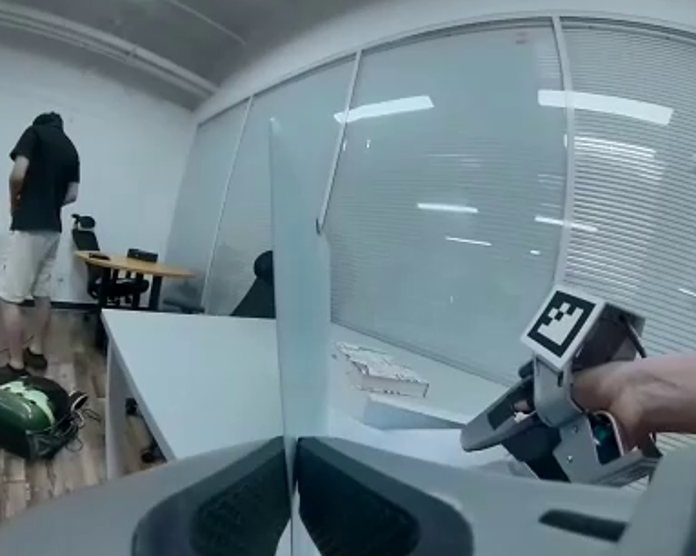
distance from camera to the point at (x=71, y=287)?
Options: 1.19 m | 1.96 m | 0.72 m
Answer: 1.96 m
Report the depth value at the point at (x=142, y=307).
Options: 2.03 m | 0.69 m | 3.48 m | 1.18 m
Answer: 2.03 m
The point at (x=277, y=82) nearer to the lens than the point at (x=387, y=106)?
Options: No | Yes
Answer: No
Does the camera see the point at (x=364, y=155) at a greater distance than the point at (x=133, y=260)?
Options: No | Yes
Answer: No
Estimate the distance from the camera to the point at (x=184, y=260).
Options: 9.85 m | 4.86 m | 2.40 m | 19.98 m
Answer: 2.40 m
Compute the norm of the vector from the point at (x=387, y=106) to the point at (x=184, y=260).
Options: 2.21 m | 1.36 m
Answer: 2.21 m
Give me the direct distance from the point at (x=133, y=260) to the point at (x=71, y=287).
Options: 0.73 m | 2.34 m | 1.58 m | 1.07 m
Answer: 1.07 m
